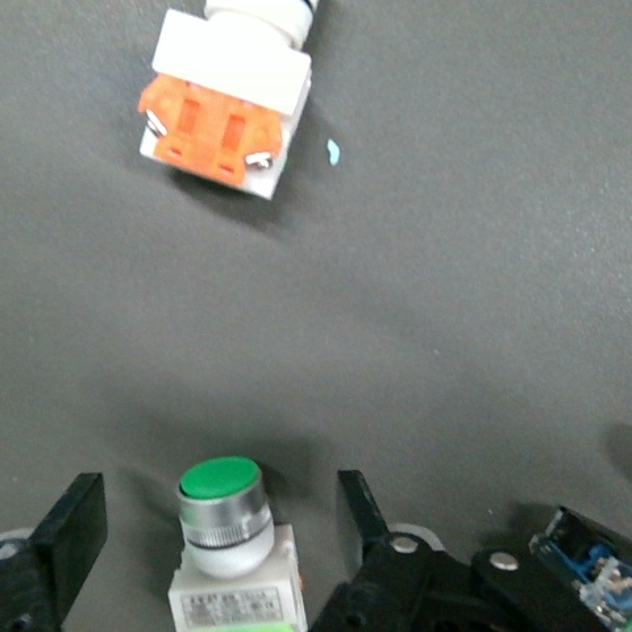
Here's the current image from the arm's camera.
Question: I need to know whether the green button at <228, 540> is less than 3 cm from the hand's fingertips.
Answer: yes

